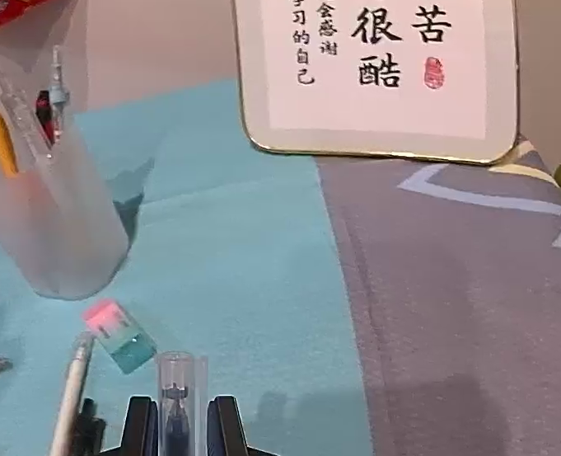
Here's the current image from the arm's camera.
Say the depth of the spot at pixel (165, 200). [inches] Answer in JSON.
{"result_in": 13.6}

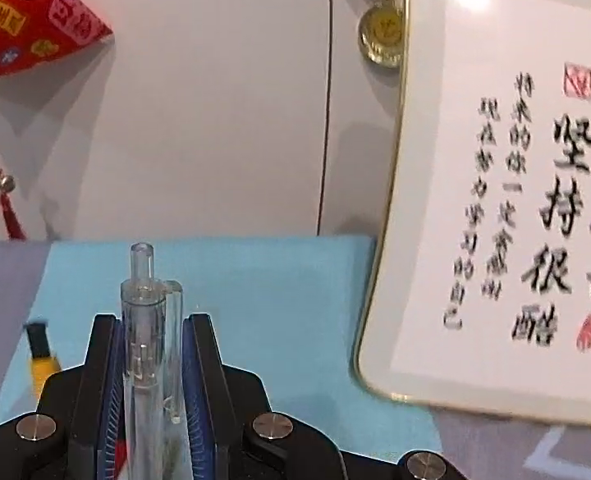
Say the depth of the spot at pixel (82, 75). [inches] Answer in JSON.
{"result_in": 19.2}

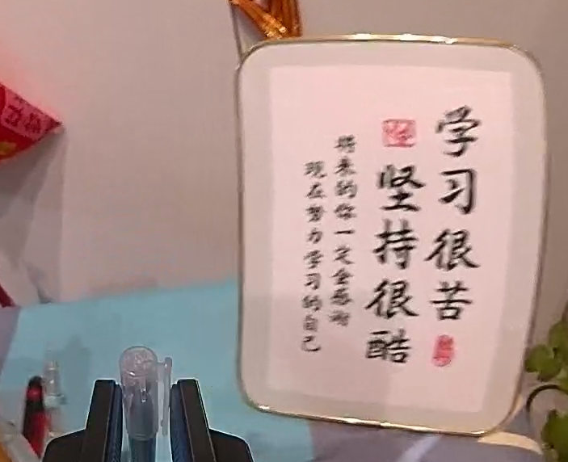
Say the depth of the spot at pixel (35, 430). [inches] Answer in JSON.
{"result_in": 8.8}

